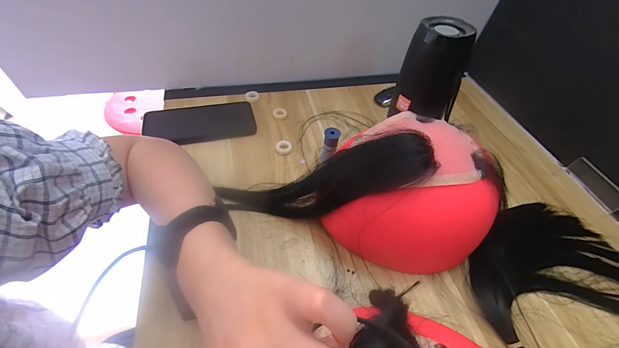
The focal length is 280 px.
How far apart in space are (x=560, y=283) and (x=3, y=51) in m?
0.79

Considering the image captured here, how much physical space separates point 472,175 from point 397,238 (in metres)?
0.09

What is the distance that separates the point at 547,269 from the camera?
32.4cm

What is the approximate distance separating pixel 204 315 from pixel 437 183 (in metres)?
0.21

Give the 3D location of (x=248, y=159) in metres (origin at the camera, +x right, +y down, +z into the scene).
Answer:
(-0.089, -0.022, 0.400)

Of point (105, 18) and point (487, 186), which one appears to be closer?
point (487, 186)

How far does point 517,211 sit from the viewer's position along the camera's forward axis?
370 mm

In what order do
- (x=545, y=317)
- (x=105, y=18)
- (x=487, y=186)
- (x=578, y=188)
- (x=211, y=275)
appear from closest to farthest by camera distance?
(x=211, y=275) → (x=487, y=186) → (x=545, y=317) → (x=105, y=18) → (x=578, y=188)

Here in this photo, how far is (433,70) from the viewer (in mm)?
314

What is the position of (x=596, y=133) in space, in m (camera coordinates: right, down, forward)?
(0.498, -0.072, 0.483)

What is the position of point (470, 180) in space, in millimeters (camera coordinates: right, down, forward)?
(146, 6, 251)

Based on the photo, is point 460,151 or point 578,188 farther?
point 578,188

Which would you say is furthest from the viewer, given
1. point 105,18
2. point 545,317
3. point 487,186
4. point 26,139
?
point 105,18

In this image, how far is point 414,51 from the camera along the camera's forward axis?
0.32 metres

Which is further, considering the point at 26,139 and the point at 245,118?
the point at 245,118

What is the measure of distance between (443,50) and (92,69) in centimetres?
50.2

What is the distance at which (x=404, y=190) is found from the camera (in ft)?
0.81

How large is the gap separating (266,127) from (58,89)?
35.9 cm

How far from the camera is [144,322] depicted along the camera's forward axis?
25.4cm

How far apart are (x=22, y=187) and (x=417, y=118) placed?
328mm

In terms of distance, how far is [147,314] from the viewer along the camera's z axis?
0.831ft

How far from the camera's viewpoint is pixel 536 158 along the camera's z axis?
44.8cm

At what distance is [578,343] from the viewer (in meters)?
0.28
